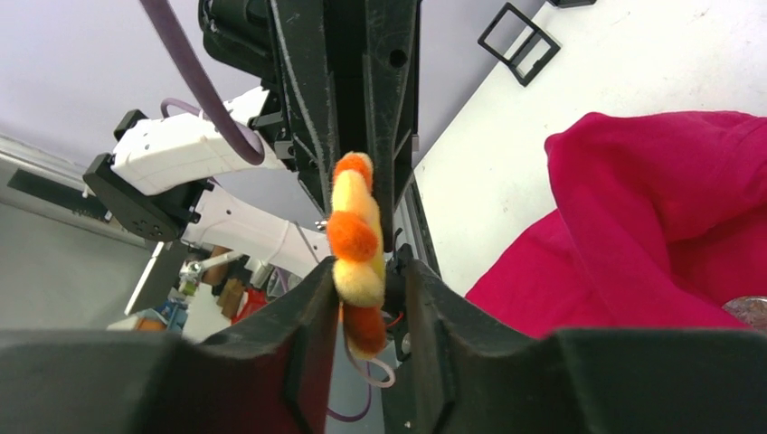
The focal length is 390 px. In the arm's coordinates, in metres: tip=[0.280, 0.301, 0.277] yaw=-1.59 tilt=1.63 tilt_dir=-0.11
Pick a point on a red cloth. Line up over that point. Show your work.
Red cloth: pixel (646, 252)
Going straight down, the gripper lands at: (716, 407)
Gap right in the image ≈ 0.037 m (as if seen from straight overhead; perspective puts the point's pixel left of the landing spot)
Gap up in the image ≈ 0.068 m
Image right, in the arm's axes = (cos(yaw), sin(yaw)) = (cos(-1.59), sin(-1.59)) = (-0.019, -1.000)
Image up, in the arm's axes = (-sin(yaw), cos(yaw)) = (1.000, -0.019)
Move = gap right * image right + gap up * image up = 0.037 * (-0.019, -1.000) + 0.068 * (1.000, -0.019) = (0.067, -0.038) m
Goal = tip + move = (0.280, 0.301) + (0.067, -0.038) = (0.347, 0.263) m
Distance to move = sqrt(0.067^2 + (-0.038)^2) = 0.077 m
Lined up before the move (within 0.02 m)? 0.077 >= 0.02, so no
